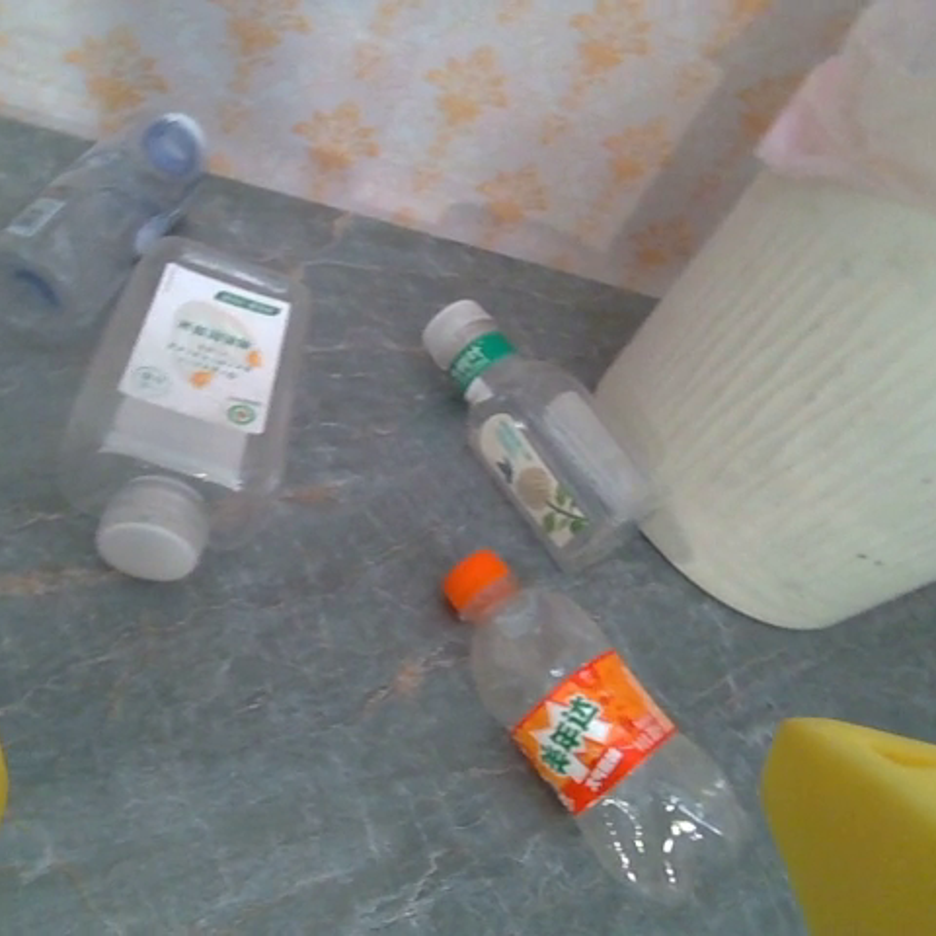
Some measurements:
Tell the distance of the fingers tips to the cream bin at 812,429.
~13.6 inches
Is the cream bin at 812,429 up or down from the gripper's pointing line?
down
